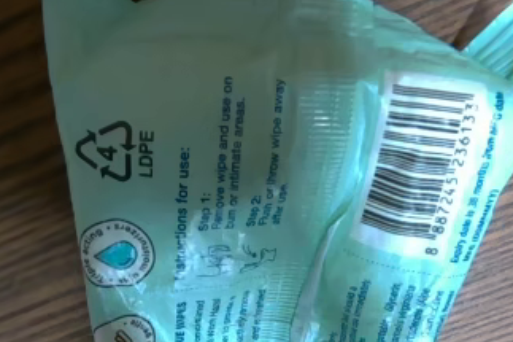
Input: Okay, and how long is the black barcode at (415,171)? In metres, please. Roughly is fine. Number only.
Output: 0.02
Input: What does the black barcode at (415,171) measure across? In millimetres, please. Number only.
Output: 12
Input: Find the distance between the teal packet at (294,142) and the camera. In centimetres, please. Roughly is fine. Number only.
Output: 8
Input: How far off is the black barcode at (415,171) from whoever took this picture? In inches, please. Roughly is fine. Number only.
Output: 3
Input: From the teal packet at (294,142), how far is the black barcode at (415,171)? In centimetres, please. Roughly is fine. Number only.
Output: 2
